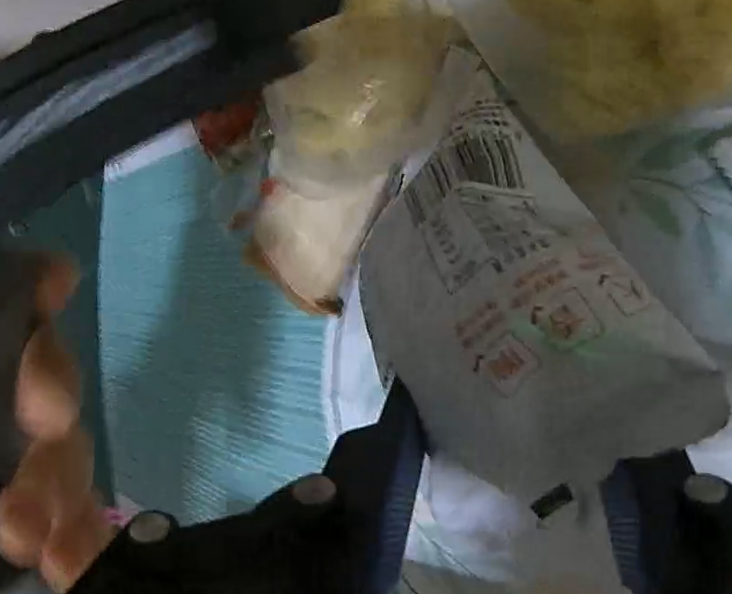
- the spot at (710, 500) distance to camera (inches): 2.7
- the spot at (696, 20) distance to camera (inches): 3.3
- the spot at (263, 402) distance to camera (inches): 9.6
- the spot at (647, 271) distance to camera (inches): 5.1
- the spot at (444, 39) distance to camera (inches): 5.6
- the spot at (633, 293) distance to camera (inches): 3.3
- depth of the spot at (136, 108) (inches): 2.8
